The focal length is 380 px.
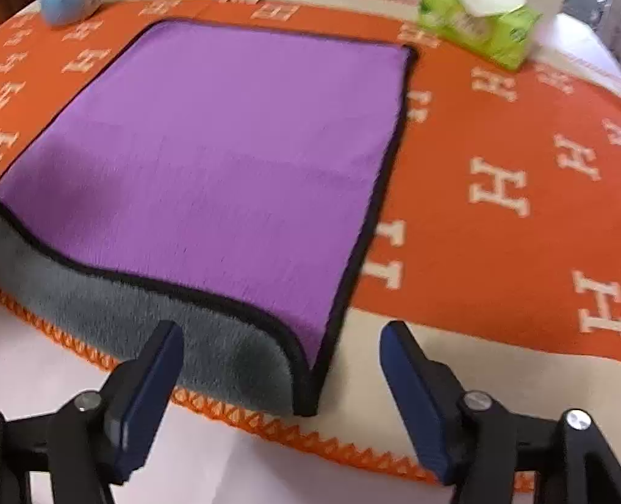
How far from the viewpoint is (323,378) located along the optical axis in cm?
17.3

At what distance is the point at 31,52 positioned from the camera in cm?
35.6

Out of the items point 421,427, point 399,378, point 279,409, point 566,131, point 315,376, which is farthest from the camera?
point 566,131

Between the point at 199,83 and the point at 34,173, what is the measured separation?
160mm

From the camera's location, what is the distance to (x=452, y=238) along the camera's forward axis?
219 mm

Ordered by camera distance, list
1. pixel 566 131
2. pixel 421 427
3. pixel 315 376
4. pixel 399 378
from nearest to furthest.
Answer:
pixel 421 427 → pixel 399 378 → pixel 315 376 → pixel 566 131

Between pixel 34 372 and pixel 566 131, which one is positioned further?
pixel 566 131

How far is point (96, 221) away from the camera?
0.694 ft

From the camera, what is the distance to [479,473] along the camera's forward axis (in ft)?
0.185

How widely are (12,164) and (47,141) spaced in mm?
39

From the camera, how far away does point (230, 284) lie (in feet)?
0.637

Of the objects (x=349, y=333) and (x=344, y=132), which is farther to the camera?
(x=344, y=132)

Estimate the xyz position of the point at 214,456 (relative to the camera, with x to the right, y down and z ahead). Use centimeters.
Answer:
(-4.3, 9.7, 15.3)

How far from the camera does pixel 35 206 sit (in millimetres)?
215

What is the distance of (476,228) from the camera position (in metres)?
0.224

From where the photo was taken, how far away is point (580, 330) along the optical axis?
0.187 meters

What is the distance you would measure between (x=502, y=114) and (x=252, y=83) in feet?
0.737

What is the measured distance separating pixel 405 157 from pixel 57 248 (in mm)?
245

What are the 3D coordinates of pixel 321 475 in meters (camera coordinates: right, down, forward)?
(0.007, 0.104, 0.150)

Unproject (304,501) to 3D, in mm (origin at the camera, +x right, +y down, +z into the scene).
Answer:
(0, 115, 144)

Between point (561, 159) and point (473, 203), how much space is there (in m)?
0.123
